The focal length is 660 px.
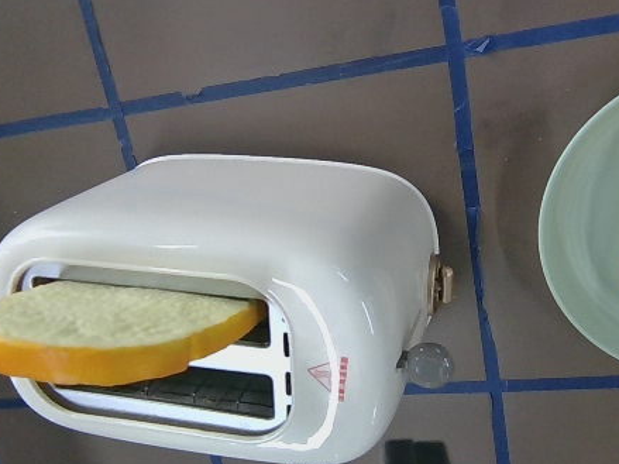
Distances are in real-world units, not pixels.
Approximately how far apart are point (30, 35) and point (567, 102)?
0.375 m

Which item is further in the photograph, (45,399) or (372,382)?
(45,399)

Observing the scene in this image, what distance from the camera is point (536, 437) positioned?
0.470 meters

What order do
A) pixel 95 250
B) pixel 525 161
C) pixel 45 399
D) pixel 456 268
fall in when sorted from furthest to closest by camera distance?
pixel 456 268 → pixel 525 161 → pixel 45 399 → pixel 95 250

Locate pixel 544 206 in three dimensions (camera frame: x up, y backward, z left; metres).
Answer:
(0.016, -0.388, -0.143)

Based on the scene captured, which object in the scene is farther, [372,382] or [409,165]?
[409,165]

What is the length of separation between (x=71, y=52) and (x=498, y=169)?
12.23 inches

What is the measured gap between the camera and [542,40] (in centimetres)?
38.3

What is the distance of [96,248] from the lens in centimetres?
33.3

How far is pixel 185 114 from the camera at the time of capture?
0.473 metres

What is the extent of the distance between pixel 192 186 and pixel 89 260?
0.271 feet

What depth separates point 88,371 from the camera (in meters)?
0.255

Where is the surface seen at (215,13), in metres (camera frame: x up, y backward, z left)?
(0.144, -0.442, 0.062)

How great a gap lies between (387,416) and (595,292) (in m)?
0.181

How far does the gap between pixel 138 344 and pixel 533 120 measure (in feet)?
0.894

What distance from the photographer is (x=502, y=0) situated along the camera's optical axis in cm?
38.3

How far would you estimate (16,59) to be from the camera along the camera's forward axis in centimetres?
50.0

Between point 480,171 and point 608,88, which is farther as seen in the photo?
point 480,171

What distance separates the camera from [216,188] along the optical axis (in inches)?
15.38

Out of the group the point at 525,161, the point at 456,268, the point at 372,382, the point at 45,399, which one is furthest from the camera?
the point at 456,268

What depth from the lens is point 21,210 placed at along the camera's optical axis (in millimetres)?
546

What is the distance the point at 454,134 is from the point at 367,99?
0.061m

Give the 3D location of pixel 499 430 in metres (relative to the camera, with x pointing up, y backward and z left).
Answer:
(-0.148, -0.477, -0.142)
